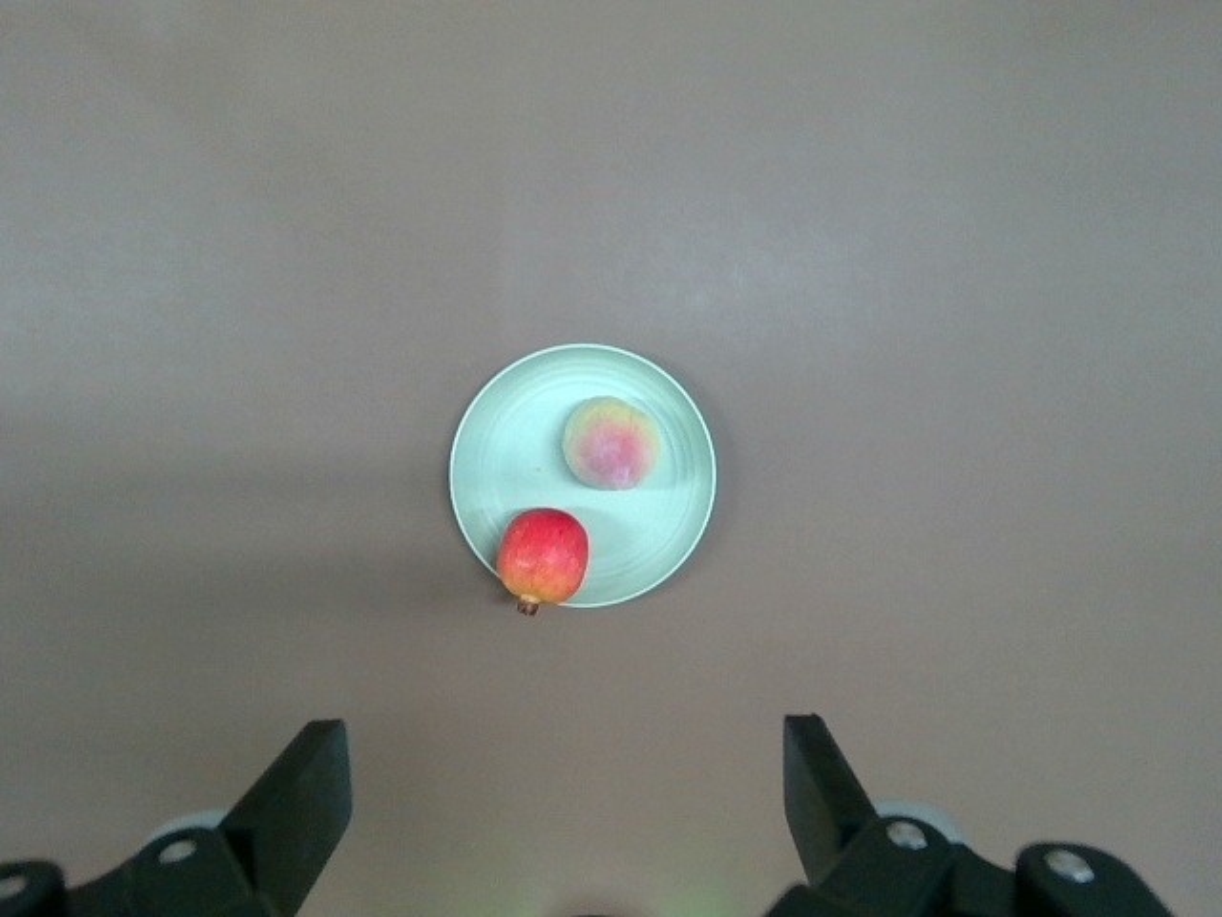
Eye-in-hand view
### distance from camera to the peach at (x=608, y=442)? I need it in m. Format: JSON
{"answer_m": 0.59}

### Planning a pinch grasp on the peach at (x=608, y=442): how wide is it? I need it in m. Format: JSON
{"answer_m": 0.08}

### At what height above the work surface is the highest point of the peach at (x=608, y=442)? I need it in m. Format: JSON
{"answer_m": 0.06}

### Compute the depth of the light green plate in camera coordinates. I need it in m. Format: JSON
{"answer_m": 0.64}

